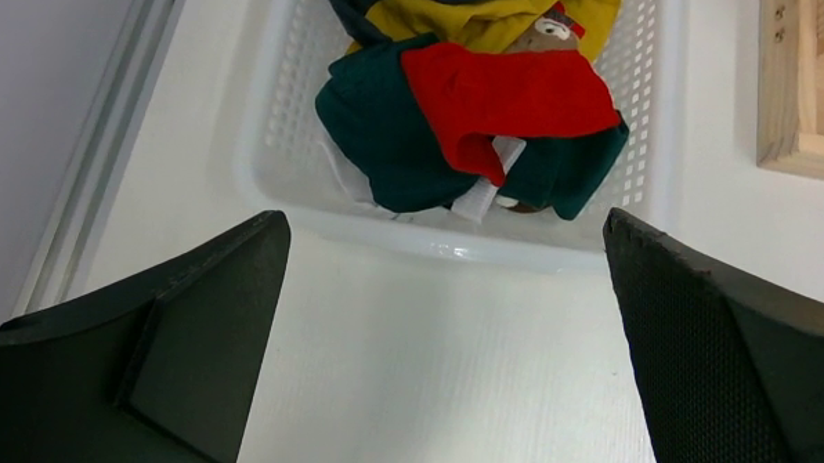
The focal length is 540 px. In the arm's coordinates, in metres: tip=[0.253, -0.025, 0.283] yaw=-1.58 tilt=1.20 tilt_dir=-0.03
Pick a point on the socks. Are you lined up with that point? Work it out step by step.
Socks: at (465, 57)
Where the gripper would land if it went straight down: (428, 294)
Offset right in the image ~ 0.020 m
Offset up in the image ~ 0.131 m
Image right, in the arm's axes = (cos(yaw), sin(yaw)) = (cos(-1.58), sin(-1.58)) = (-0.009, -1.000)
Image up, in the arm's axes = (-sin(yaw), cos(yaw)) = (1.000, -0.009)
Move = offset right * image right + offset up * image up = 0.020 * (-0.009, -1.000) + 0.131 * (1.000, -0.009) = (0.131, -0.021) m
Goal = tip + move = (0.253, -0.025) + (0.131, -0.021) = (0.384, -0.046) m
Distance to move = sqrt(0.131**2 + (-0.021)**2) = 0.133 m
Lined up (within 0.02 m)? 0.133 >= 0.02, so no
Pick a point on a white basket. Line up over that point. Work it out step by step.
White basket: at (649, 181)
Where the gripper would land if it went straight down: (428, 294)
Offset right in the image ~ 0.132 m
Offset up in the image ~ 0.059 m
Image right, in the arm's axes = (cos(yaw), sin(yaw)) = (cos(-1.58), sin(-1.58)) = (-0.009, -1.000)
Image up, in the arm's axes = (-sin(yaw), cos(yaw)) = (1.000, -0.009)
Move = offset right * image right + offset up * image up = 0.132 * (-0.009, -1.000) + 0.059 * (1.000, -0.009) = (0.058, -0.133) m
Goal = tip + move = (0.253, -0.025) + (0.058, -0.133) = (0.311, -0.158) m
Distance to move = sqrt(0.058**2 + (-0.133)**2) = 0.145 m
Lined up before the move (within 0.02 m)? 0.145 >= 0.02, so no
